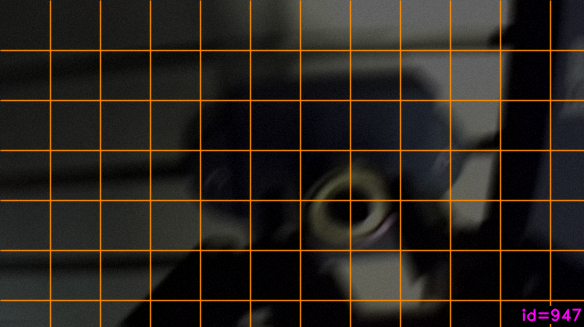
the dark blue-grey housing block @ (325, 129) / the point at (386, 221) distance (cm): 3.9
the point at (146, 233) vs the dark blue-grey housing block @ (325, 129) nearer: dark blue-grey housing block @ (325, 129)
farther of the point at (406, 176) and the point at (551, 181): point at (551, 181)
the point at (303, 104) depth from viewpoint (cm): 17.9
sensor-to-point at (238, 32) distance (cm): 18.9
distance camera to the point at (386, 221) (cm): 17.8
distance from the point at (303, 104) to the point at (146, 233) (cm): 10.1
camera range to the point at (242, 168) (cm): 18.6
